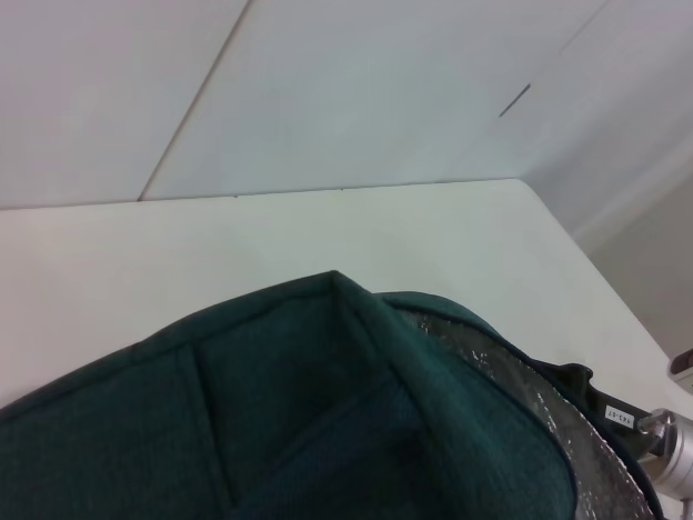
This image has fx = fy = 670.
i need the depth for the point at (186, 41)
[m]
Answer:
0.379
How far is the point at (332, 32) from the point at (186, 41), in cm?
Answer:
10.5
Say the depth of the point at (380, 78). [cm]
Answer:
51.7
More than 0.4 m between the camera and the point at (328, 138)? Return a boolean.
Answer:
True
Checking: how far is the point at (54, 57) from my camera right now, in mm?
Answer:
340
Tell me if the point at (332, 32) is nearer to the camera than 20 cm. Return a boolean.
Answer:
False
